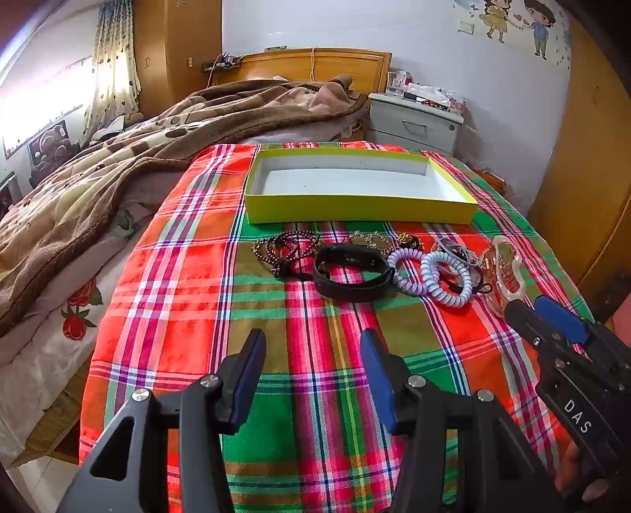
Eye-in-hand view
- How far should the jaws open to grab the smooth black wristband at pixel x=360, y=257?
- roughly 6.3 centimetres
